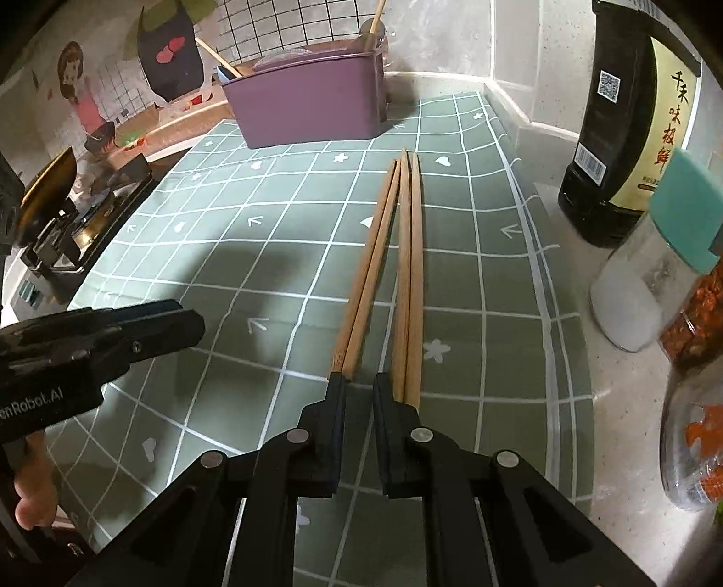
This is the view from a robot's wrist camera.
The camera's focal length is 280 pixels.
The point at (140, 159) or the wooden chopsticks near (404, 264), which one's closer?
wooden chopsticks near (404, 264)
How far does the green checked mat near (278, 253) lie from the point of view of this shot? (Unit: mm) Number only.
189
Camera distance of the point at (193, 363)? (Unit: mm) Number only.
145
The green checked mat near (278, 253) and the point at (568, 204): distance? (Unit: mm) Number only.
232
Which has the lower depth value, the point at (415, 114) or the point at (295, 468)?
point at (295, 468)
Compute the depth of the point at (210, 249) in camera coordinates. (Unit: mm) Number only.
205
What's the length of the vector from the wooden chopsticks near (404, 264) to the point at (193, 363)? (Unit: mm) Number only.
141
